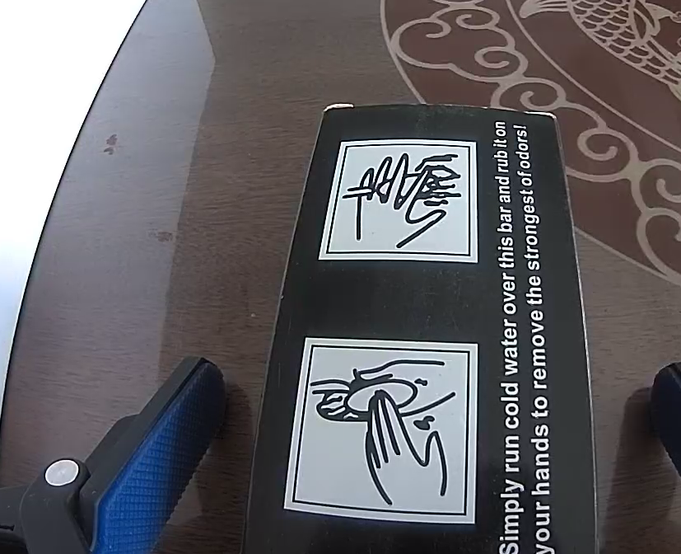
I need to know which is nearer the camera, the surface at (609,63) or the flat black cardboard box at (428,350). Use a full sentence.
Weighing the surface at (609,63) against the flat black cardboard box at (428,350) for camera distance, the nearer is the flat black cardboard box at (428,350).

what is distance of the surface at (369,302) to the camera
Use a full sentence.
From where the picture was taken, the surface at (369,302) is about 9.4 cm away.

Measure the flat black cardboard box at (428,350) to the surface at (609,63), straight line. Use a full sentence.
The distance from the flat black cardboard box at (428,350) to the surface at (609,63) is 14.8 cm.

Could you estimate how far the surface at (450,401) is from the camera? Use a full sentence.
The camera sees the surface at (450,401) at a depth of 8.2 cm.

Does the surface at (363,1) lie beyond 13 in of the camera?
Nope

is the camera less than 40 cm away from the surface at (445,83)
Yep

